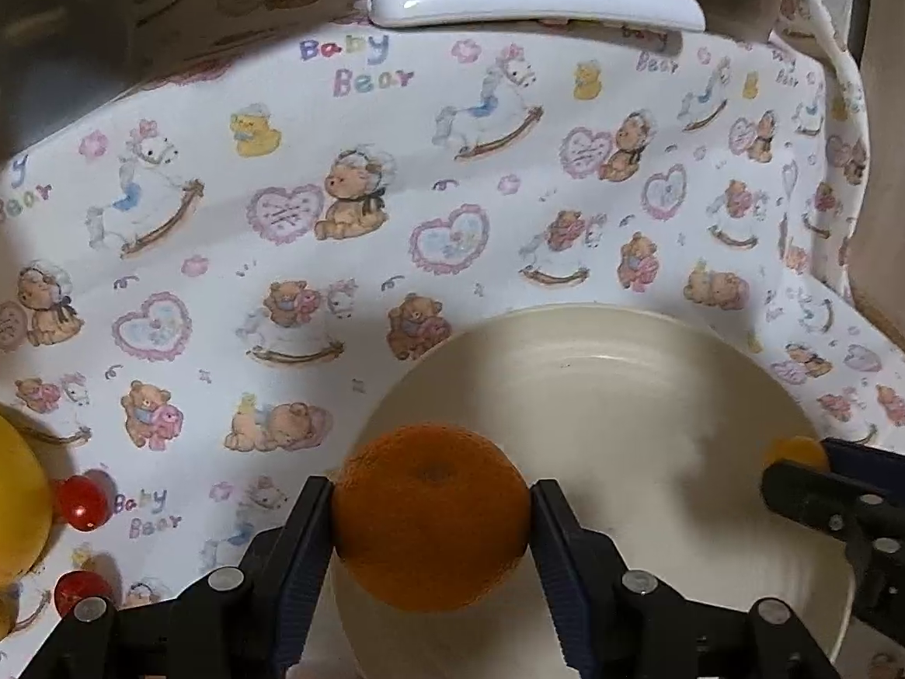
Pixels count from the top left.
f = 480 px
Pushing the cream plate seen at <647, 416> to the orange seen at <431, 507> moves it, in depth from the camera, closer
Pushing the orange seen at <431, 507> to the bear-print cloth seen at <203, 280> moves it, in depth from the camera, farther
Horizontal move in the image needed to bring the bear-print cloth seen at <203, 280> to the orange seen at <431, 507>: right.
